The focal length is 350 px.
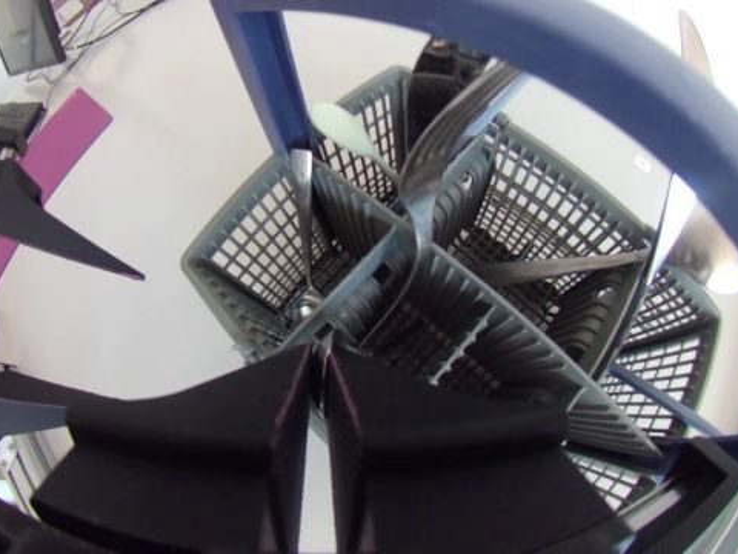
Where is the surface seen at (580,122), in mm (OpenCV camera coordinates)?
(217, -148, 279)

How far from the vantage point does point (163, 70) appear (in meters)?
0.376

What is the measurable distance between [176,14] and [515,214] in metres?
0.687

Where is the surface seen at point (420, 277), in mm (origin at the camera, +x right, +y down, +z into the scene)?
(22, 0, 149)

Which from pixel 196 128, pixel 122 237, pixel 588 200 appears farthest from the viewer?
pixel 196 128

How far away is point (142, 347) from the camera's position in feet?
0.810

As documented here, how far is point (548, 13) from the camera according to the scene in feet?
0.100

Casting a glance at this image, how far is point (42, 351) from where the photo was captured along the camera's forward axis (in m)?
0.253

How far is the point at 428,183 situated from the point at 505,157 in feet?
0.259

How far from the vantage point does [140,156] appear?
0.319m

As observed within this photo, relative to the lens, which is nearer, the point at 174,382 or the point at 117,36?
the point at 174,382

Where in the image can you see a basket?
[254,263]

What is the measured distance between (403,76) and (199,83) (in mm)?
322

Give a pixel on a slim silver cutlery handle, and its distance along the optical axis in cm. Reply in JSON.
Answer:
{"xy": [303, 216], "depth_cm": 16.0}

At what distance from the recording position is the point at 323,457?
211 mm

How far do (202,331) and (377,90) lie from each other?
212mm

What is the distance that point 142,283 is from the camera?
0.266 meters

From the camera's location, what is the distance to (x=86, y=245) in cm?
10.5

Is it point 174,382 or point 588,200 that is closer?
point 588,200
